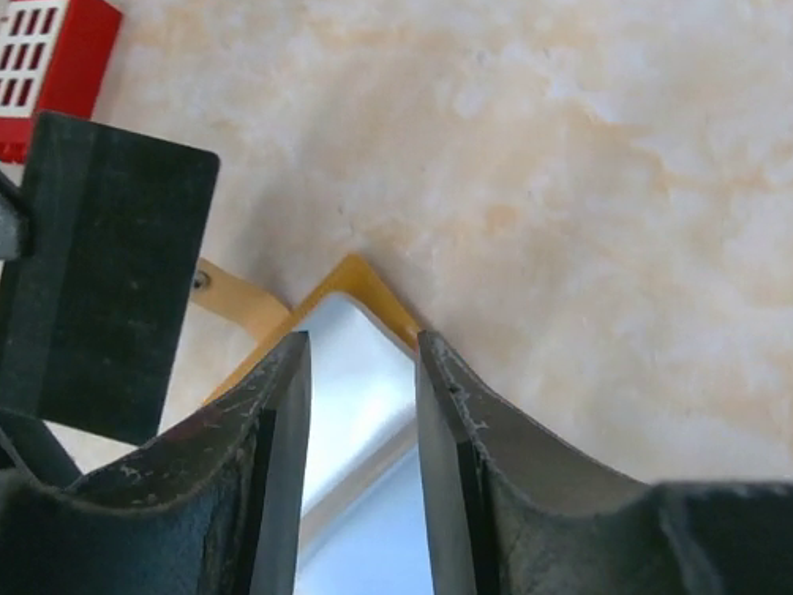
If this photo were rotated 180 degrees, would the small red block at <43, 49> end up right of centre? Return JSON.

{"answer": "yes"}

In pixel coordinates with the origin at the top-left and y increasing downward, which has the smaller y value: the small red block at <43, 49> or the held card at <98, 280>? Return JSON.

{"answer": "the small red block"}

If you rotated this photo by 180 degrees, would the held card at <98, 280> be the higher of the two, compared with the small red block at <43, 49>? Return JSON.

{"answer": "yes"}

